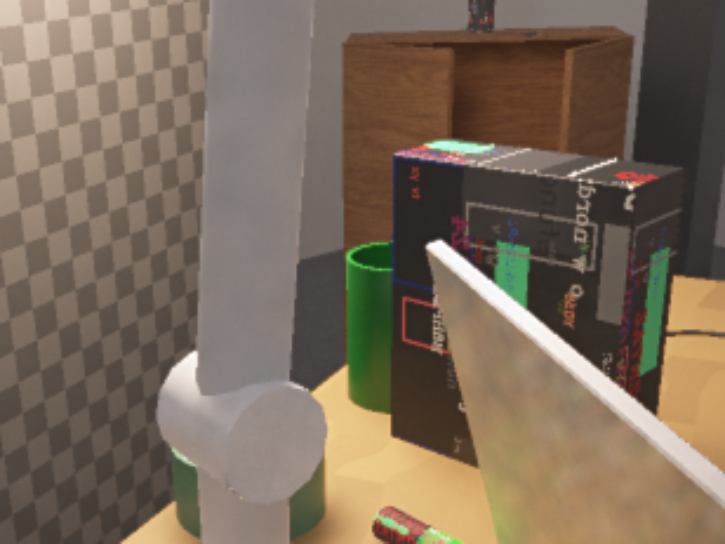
the box @ 537,250 range from camera (cm): 63.1
distance from camera to the spot at 667,410 (cm): 78.6
the spot at 180,498 distance to camera (cm): 61.7
estimated depth of the spot at 149,502 (cm): 109.7
the spot at 439,125 range from camera (cm): 206.8
shallower of the spot at 116,88 and the spot at 215,17: spot at 215,17
